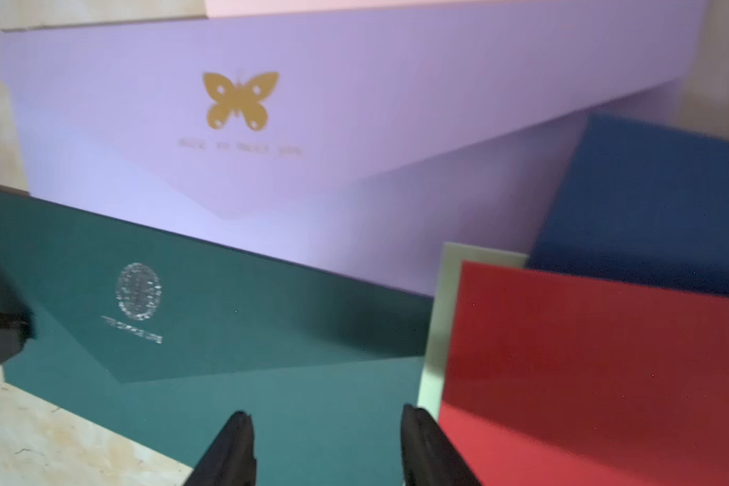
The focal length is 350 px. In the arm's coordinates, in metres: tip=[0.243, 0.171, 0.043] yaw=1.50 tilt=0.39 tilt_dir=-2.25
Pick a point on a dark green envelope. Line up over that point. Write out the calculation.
Dark green envelope: pixel (293, 343)
Going straight down, the gripper lands at: (360, 357)
Offset right in the image ≈ -0.026 m
Offset up in the image ≈ 0.000 m
Image right, in the arm's axes = (cos(yaw), sin(yaw)) = (cos(1.50), sin(1.50)) = (0.071, 0.997)
Image up, in the arm's axes = (-sin(yaw), cos(yaw)) = (-0.997, 0.071)
Move = offset right × image right + offset up × image up = -0.026 × (0.071, 0.997) + 0.000 × (-0.997, 0.071) = (-0.002, -0.026) m
Goal = tip + move = (0.243, 0.171) + (-0.002, -0.026) = (0.241, 0.145) m
Distance to move = √((-0.002)² + (-0.026)²) = 0.026 m
Lined up before the move (within 0.02 m)? 0.026 ≥ 0.02, so no
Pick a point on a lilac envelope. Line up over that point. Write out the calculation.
Lilac envelope: pixel (398, 144)
Going straight down, the gripper lands at: (360, 357)
Offset right in the image ≈ 0.010 m
Offset up in the image ≈ 0.069 m
Image right, in the arm's axes = (cos(yaw), sin(yaw)) = (cos(1.50), sin(1.50)) = (0.071, 0.997)
Image up, in the arm's axes = (-sin(yaw), cos(yaw)) = (-0.997, 0.071)
Move = offset right × image right + offset up × image up = 0.010 × (0.071, 0.997) + 0.069 × (-0.997, 0.071) = (-0.068, 0.015) m
Goal = tip + move = (0.243, 0.171) + (-0.068, 0.015) = (0.175, 0.186) m
Distance to move = √((-0.068)² + 0.015²) = 0.070 m
Lined up before the move (within 0.02 m)? 0.070 ≥ 0.02, so no
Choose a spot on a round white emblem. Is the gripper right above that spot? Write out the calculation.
Round white emblem: pixel (138, 286)
Going straight down, the gripper lands at: (360, 357)
Offset right in the image ≈ -0.098 m
Offset up in the image ≈ 0.012 m
Image right, in the arm's axes = (cos(yaw), sin(yaw)) = (cos(1.50), sin(1.50)) = (0.071, 0.997)
Image up, in the arm's axes = (-sin(yaw), cos(yaw)) = (-0.997, 0.071)
Move = offset right × image right + offset up × image up = -0.098 × (0.071, 0.997) + 0.012 × (-0.997, 0.071) = (-0.019, -0.097) m
Goal = tip + move = (0.243, 0.171) + (-0.019, -0.097) = (0.224, 0.074) m
Distance to move = √((-0.019)² + (-0.097)²) = 0.099 m
Lined up (within 0.02 m)? 0.099 ≥ 0.02, so no
